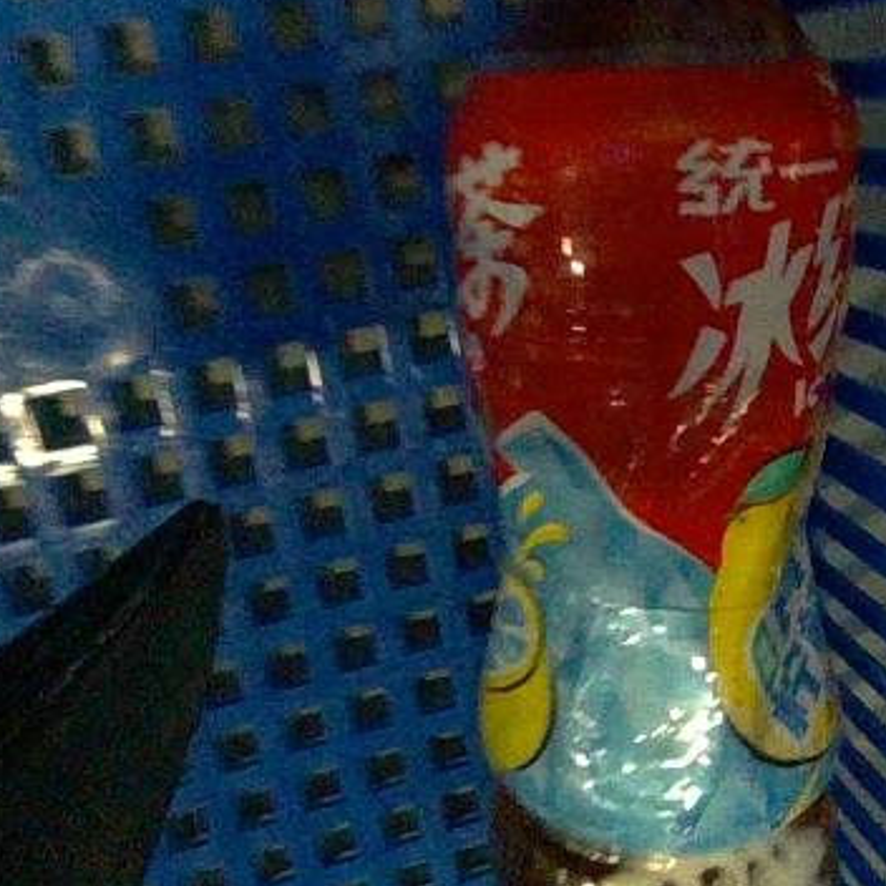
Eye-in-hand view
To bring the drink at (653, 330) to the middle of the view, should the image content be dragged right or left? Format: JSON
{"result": "left"}
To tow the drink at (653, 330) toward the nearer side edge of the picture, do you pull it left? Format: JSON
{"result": "no"}
